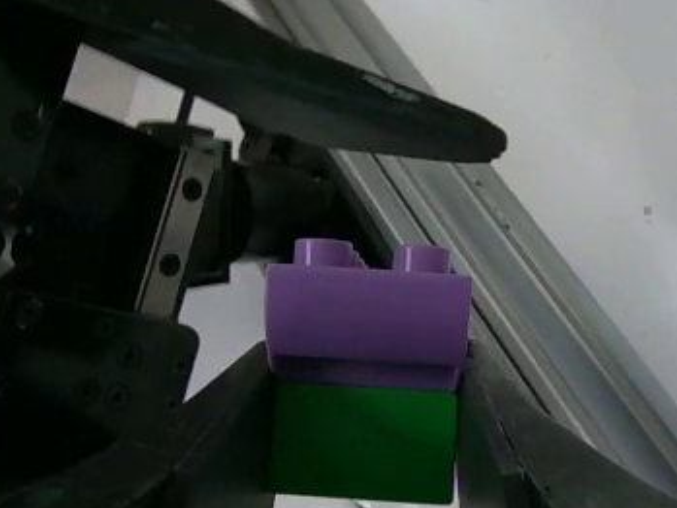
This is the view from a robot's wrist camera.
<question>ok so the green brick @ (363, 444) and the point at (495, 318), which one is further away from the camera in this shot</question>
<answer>point at (495, 318)</answer>
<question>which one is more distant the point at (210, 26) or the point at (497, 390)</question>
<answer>point at (210, 26)</answer>
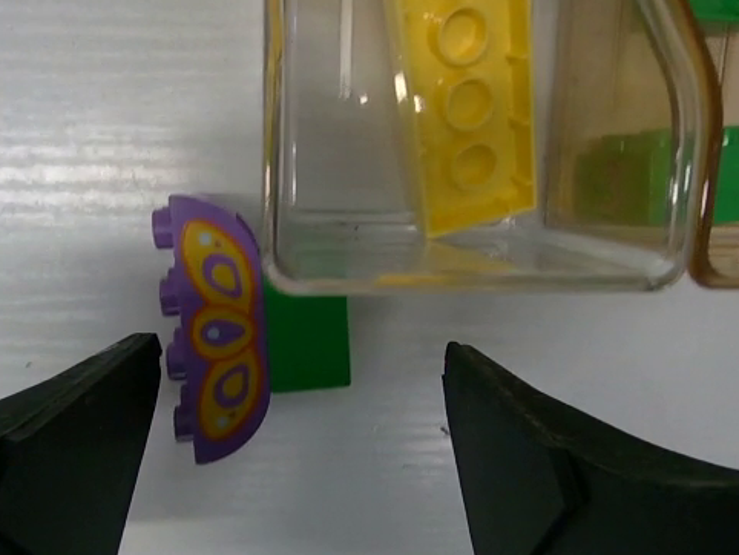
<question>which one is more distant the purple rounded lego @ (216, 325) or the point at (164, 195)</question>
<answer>point at (164, 195)</answer>
